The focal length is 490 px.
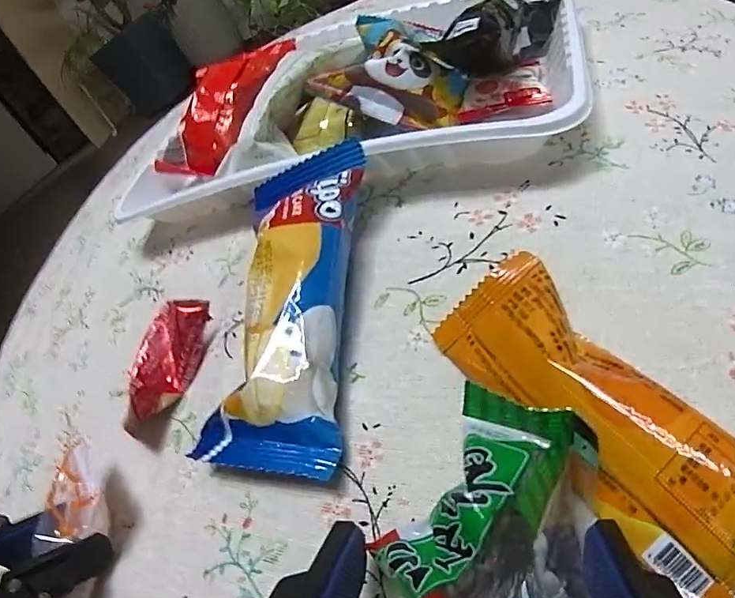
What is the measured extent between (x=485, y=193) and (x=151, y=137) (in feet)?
1.33

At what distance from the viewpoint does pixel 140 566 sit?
0.16 metres

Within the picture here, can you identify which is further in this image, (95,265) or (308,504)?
(95,265)

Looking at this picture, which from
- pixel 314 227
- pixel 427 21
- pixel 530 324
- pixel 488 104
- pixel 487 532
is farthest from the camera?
pixel 427 21

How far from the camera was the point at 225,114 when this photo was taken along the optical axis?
0.919 ft

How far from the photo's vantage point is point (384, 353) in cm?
16.7

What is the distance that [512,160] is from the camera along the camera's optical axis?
7.82 inches

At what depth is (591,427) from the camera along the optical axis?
0.11 m

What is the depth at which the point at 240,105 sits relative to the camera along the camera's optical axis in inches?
11.09

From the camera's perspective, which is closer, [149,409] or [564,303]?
[564,303]

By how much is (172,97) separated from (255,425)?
2.54 metres

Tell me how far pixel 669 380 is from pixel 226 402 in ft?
0.47

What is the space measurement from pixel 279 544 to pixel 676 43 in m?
0.34

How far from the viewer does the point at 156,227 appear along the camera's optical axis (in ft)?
1.01

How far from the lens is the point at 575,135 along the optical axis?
20.0cm

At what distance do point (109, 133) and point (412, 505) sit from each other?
10.476 ft

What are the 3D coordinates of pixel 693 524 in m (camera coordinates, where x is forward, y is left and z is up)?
(0.086, -0.077, -0.051)

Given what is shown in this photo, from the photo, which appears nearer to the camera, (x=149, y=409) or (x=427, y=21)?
(x=149, y=409)

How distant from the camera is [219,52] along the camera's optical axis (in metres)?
2.01

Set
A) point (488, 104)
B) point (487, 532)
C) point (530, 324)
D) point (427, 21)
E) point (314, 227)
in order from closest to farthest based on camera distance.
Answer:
1. point (487, 532)
2. point (530, 324)
3. point (314, 227)
4. point (488, 104)
5. point (427, 21)

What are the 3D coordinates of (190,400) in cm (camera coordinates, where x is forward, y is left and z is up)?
(19.5, 7.7, -3.9)

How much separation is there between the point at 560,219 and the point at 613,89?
10.5cm

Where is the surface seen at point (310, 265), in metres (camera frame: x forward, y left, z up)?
(0.168, 0.020, 0.012)
